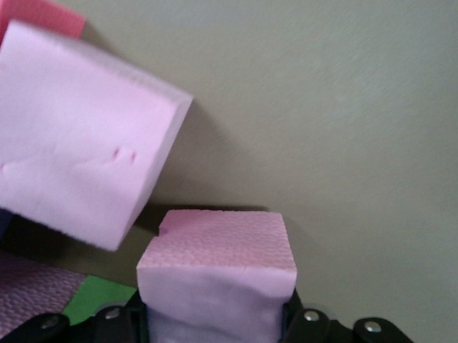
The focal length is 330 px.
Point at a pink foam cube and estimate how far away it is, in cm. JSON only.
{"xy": [218, 270], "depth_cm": 12.0}
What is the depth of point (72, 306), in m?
0.18
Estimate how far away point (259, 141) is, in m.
0.18
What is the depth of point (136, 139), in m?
0.12
